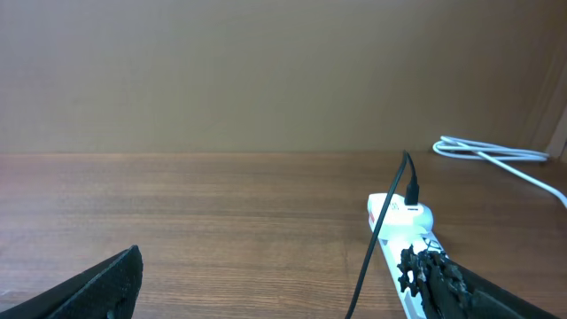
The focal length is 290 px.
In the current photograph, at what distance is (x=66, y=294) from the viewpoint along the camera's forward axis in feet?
0.208

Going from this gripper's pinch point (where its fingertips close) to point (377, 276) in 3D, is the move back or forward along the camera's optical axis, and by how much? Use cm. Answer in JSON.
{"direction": "forward", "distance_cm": 22.6}

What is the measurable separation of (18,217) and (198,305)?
13.79 inches

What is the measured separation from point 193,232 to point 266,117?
0.979 feet

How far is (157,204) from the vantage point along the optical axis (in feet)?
1.504

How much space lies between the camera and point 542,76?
1.835 feet

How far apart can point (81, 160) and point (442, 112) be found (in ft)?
2.539

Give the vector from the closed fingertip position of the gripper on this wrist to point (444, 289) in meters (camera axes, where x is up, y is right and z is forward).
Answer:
(-0.002, 0.046, -0.015)

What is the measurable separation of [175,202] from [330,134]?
34.3cm

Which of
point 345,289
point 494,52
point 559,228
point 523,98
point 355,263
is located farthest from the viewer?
point 523,98

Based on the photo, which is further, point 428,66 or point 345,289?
point 428,66

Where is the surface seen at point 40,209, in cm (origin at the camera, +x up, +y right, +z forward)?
(-8.1, -38.1, 45.1)

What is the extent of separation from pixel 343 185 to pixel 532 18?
0.459 metres

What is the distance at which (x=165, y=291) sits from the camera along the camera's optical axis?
30.6 cm

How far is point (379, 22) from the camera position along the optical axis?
525 mm

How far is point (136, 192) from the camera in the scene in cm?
49.1

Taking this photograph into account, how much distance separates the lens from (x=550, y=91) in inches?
22.51

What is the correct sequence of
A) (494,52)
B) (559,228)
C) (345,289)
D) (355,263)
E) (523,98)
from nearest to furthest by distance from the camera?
(345,289) → (355,263) → (559,228) → (494,52) → (523,98)

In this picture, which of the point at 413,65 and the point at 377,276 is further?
the point at 413,65

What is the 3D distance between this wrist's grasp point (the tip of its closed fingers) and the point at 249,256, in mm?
273

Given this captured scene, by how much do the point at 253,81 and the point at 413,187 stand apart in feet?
1.204

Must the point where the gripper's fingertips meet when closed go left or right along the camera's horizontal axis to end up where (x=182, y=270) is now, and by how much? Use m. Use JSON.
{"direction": "left", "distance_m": 0.114}

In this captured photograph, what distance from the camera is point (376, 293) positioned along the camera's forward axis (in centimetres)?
30.0

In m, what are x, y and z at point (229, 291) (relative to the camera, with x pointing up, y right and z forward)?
(-0.141, -0.055, 0.306)

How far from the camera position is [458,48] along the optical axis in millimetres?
540

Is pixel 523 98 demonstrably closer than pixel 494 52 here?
No

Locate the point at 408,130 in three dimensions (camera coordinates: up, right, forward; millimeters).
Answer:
(60, 275, 615)
